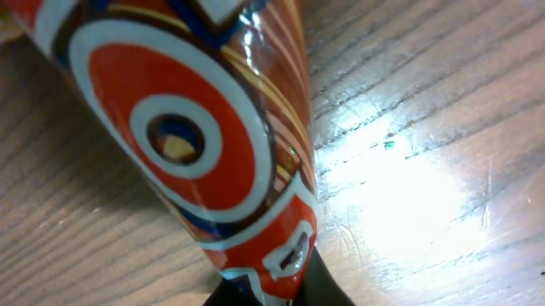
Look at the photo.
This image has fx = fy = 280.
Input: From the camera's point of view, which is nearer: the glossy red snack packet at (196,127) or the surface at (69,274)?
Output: The glossy red snack packet at (196,127).
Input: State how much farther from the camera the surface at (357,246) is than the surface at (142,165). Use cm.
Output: About 4.6cm.
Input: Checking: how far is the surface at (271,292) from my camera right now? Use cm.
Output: About 6.7cm.
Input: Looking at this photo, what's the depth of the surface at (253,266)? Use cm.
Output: About 6.4cm.
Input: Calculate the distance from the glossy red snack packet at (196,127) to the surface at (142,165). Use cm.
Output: About 1.6cm.
